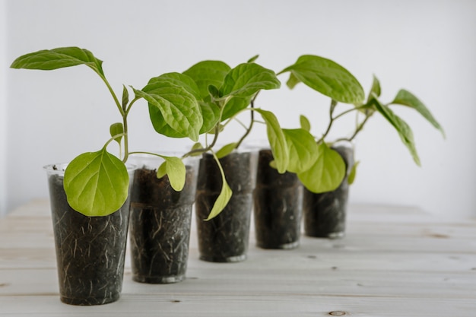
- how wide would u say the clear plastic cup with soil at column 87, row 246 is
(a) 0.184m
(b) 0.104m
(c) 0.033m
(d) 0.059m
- d
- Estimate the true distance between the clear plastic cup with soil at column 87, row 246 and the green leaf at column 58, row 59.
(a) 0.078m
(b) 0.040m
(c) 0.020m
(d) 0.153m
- d
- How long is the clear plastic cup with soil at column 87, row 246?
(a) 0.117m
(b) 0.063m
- a
